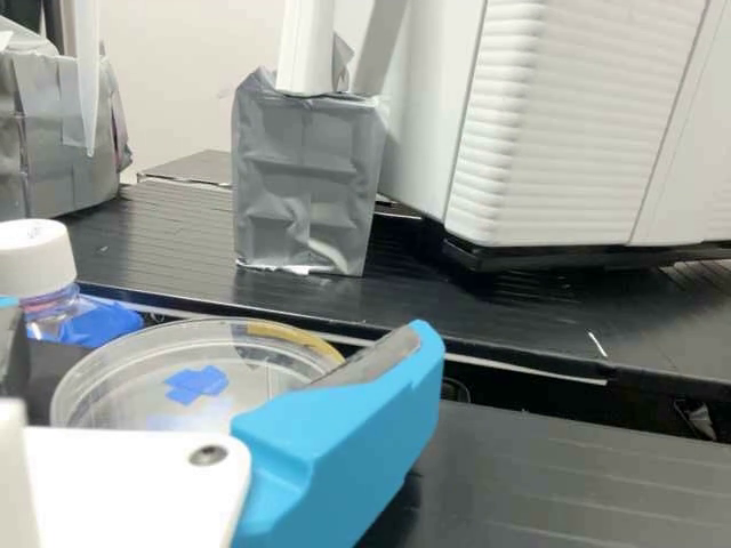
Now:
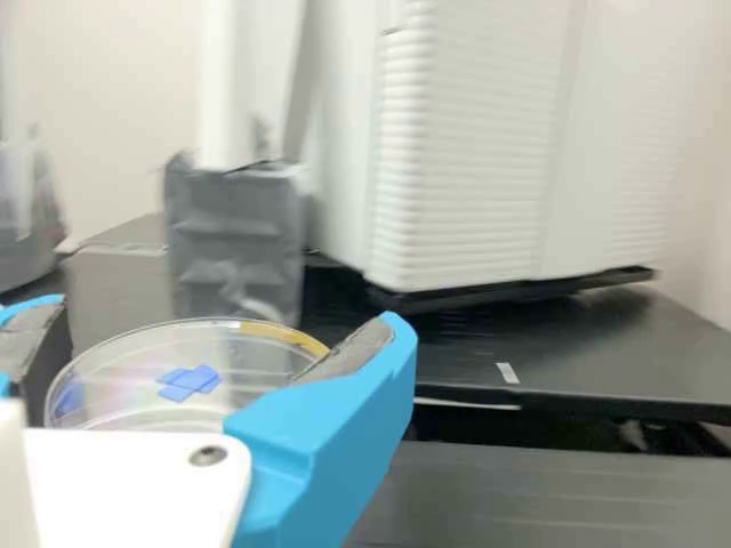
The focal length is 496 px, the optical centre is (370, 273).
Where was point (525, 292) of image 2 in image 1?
[617, 259]
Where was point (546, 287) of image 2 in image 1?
[640, 254]
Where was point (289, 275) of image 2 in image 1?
[359, 219]
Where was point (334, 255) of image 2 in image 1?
[408, 201]
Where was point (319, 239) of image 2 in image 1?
[393, 183]
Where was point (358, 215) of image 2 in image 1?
[440, 157]
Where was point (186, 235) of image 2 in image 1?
[255, 166]
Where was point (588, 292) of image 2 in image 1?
[680, 265]
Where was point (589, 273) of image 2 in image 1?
[691, 243]
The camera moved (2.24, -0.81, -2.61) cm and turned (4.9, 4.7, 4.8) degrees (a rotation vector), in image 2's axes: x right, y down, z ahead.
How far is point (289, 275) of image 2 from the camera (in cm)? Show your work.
Same point in image 1: (359, 219)
Lens distortion: small
Corrected for the turn = (359, 219) rotated by (-4.9, -4.7, -4.8) degrees = (316, 264)
Shift in x = 316 − 289 = 27 px
Pixels from centre = 316 − 370 = -54 px
Depth = (focal length × move right − pixels from centre × move ahead) / shift = (496 × 2.24 − (-54) × (-2.61)) / 27 = (1111.04 − 140.94) / 27 = 970.1 / 27 = 35.9 cm
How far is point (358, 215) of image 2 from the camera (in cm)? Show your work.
Same point in image 1: (440, 157)
Lens distortion: small
Corrected for the turn = (440, 157) rotated by (-4.9, -4.7, -4.8) degrees = (390, 198)
Shift in x = 390 − 358 = 32 px
Pixels from centre = 390 − 370 = 20 px
Depth = (focal length × move right − pixels from centre × move ahead) / shift = (496 × 2.24 − 20 × (-2.61)) / 32 = (1111.04 − (-52.2)) / 32 = 1163.24 / 32 = 36.4 cm
